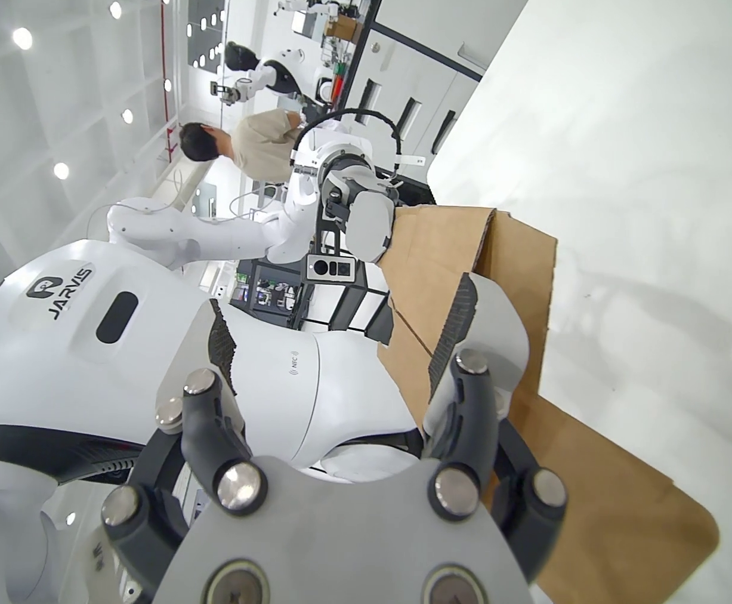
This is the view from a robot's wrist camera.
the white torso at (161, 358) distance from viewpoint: 32 cm
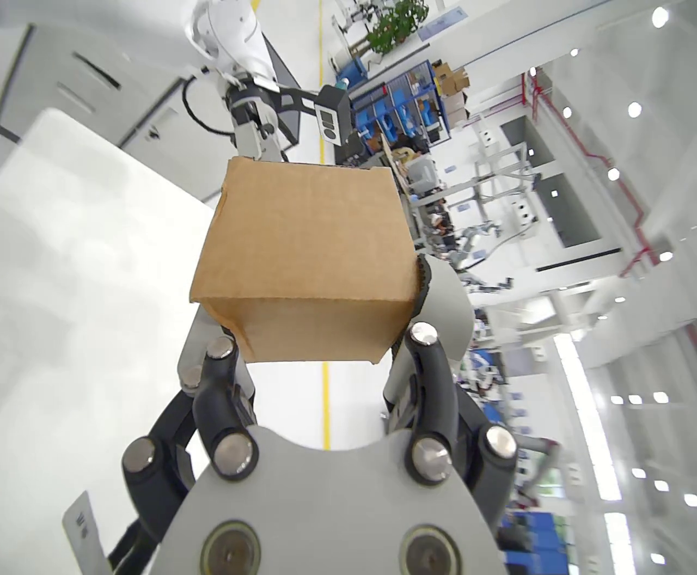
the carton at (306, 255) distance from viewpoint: 10 cm
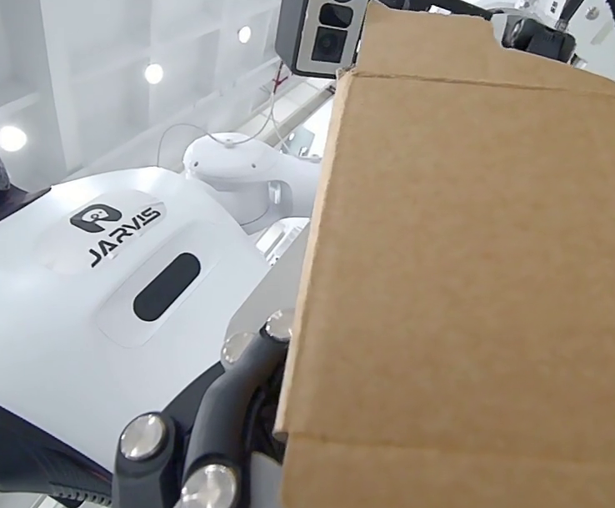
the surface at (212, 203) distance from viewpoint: 42 cm
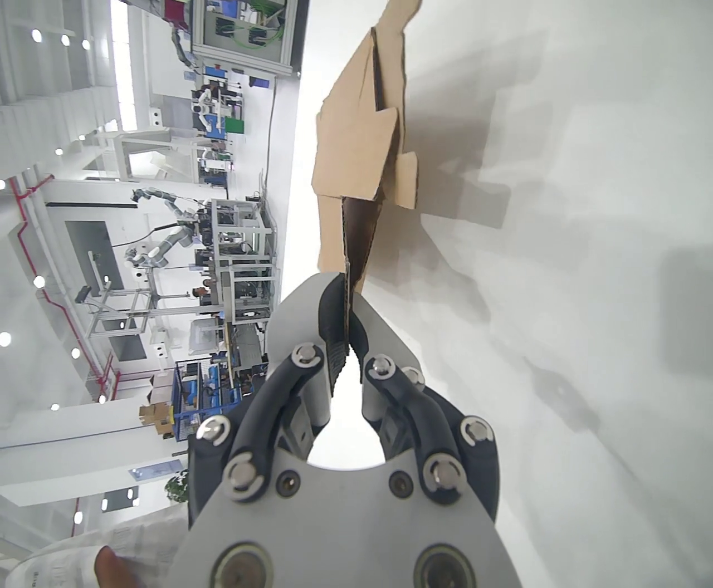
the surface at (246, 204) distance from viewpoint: 411 cm
